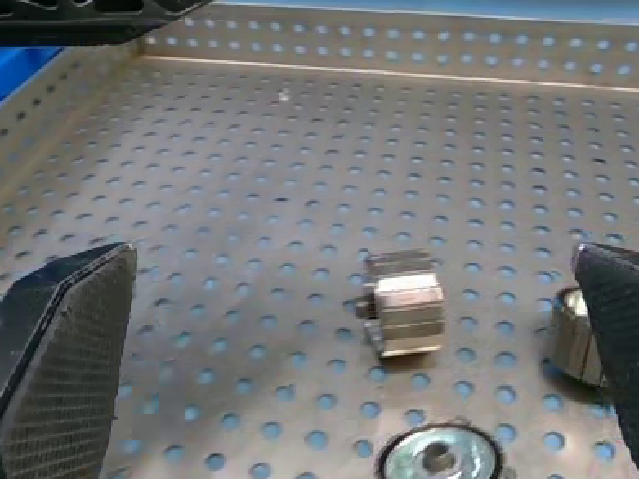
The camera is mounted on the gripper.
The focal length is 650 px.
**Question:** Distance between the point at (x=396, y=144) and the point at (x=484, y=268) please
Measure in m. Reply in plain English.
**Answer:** The point at (x=396, y=144) and the point at (x=484, y=268) are 0.101m apart.

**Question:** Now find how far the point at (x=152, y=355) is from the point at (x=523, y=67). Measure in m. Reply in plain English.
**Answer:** The actual distance between the point at (x=523, y=67) and the point at (x=152, y=355) is close to 0.281m.

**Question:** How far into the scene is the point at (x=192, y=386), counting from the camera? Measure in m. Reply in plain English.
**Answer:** In this image, the depth of the point at (x=192, y=386) is roughly 0.232m.

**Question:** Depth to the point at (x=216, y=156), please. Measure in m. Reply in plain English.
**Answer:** The camera sees the point at (x=216, y=156) at a depth of 0.346m.

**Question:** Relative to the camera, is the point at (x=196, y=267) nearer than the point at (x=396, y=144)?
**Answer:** Yep

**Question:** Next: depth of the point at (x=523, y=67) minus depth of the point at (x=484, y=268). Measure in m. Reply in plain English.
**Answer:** The extra depth of the point at (x=523, y=67) over the point at (x=484, y=268) is 0.118m.

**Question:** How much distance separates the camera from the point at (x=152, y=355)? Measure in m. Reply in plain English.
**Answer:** The depth at the point at (x=152, y=355) is 0.243m.

